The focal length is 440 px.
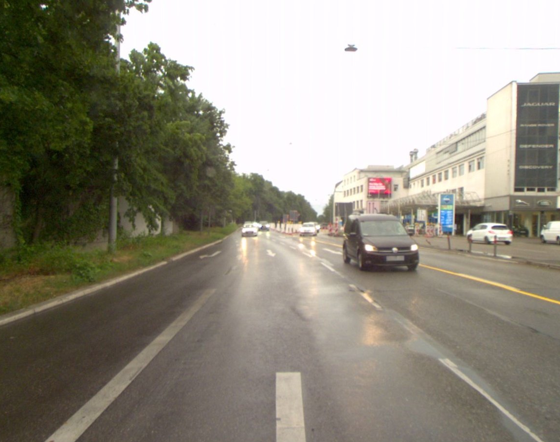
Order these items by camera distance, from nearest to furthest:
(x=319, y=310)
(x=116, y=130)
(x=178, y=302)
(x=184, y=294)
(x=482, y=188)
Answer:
(x=319, y=310) < (x=178, y=302) < (x=184, y=294) < (x=116, y=130) < (x=482, y=188)

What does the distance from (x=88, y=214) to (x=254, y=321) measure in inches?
541

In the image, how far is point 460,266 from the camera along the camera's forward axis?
51.4 feet

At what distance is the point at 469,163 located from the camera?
232ft

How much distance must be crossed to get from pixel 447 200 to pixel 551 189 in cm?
1209

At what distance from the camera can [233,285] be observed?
12.0 m

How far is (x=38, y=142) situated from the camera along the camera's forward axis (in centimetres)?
883

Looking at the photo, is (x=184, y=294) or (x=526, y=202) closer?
(x=184, y=294)

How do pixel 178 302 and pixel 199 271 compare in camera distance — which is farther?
pixel 199 271

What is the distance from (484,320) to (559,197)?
55607mm

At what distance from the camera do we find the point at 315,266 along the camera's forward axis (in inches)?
629

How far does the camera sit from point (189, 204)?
3732cm

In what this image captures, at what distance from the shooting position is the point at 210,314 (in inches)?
326

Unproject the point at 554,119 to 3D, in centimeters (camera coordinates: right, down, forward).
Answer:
(3280, -1213, 5406)

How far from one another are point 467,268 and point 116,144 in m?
14.6

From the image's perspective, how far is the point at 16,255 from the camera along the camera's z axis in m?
13.5

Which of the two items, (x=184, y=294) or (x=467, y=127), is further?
(x=467, y=127)

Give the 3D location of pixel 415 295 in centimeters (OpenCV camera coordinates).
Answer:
(296, 165, 975)

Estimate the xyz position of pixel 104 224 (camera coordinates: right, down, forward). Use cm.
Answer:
(-792, 20, 1972)

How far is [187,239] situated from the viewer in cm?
3146

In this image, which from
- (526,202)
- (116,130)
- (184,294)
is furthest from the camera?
(526,202)

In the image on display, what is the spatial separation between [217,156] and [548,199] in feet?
136

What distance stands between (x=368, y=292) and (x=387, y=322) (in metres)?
2.88
